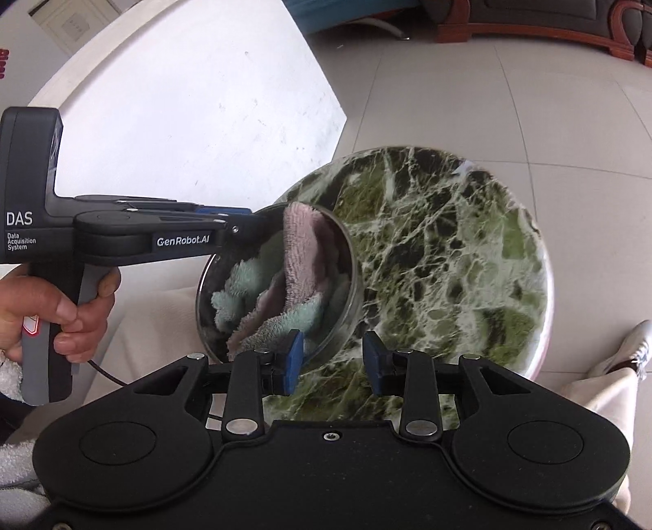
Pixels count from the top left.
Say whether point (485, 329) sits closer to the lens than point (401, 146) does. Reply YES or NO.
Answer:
YES
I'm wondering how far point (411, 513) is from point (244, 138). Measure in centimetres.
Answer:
77.9
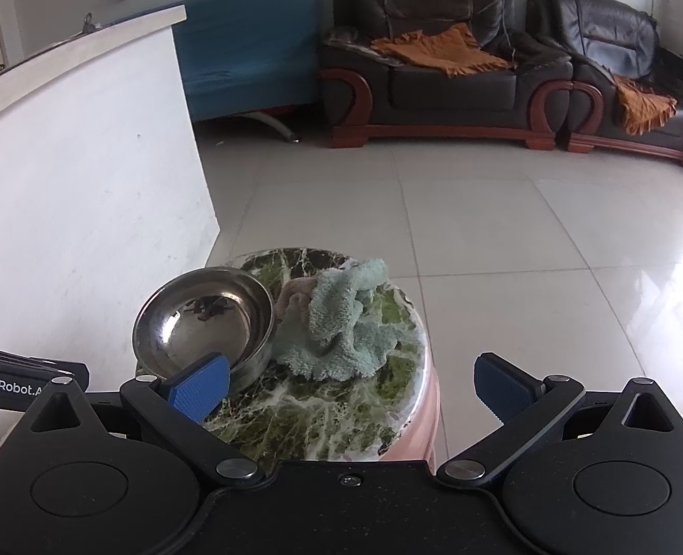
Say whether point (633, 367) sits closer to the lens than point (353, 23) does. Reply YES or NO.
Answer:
YES
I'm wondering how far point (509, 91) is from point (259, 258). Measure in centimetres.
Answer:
168.0
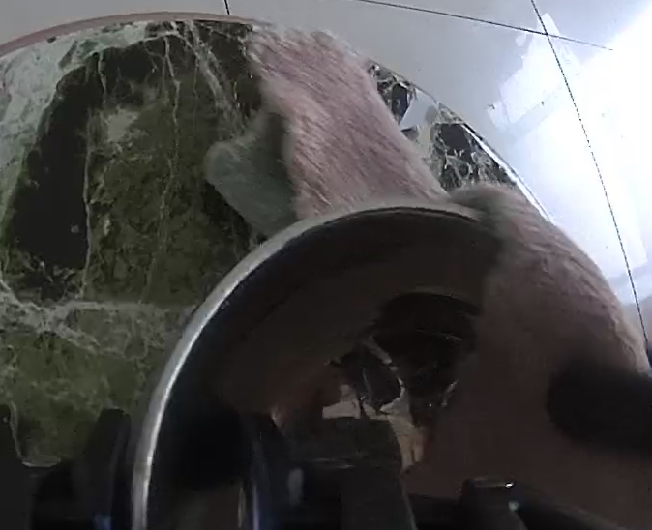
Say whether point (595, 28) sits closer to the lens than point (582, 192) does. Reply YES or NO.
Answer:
NO
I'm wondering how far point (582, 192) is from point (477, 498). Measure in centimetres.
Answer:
132.4
